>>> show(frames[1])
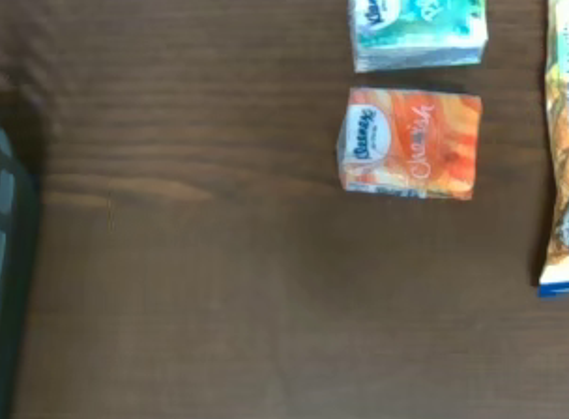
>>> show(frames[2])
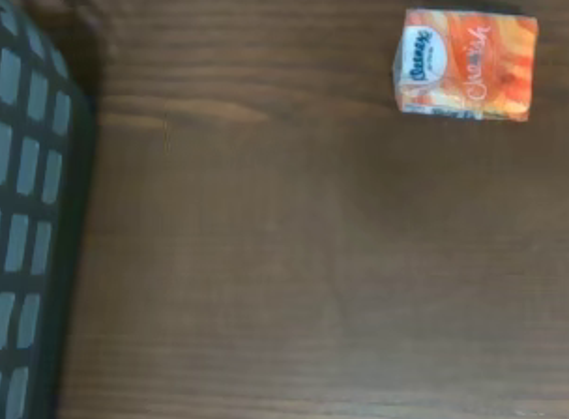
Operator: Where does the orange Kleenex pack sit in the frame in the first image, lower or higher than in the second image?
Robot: Lower.
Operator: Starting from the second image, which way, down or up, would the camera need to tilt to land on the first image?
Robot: Up.
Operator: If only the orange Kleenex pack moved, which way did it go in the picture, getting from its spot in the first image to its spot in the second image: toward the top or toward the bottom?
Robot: Toward the top.
